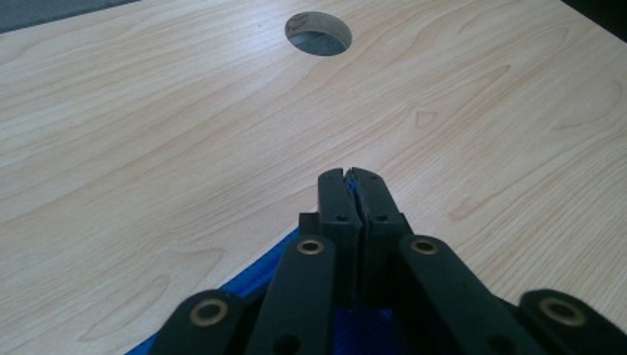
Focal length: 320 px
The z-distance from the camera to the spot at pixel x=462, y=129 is 20.6 centimeters.
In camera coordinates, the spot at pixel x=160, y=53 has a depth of 20.1 centimeters.
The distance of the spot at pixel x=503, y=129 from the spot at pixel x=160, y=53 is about 22.7 centimeters.
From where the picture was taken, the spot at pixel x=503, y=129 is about 21.2 centimeters away.
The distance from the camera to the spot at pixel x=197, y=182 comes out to 16.2 centimeters.
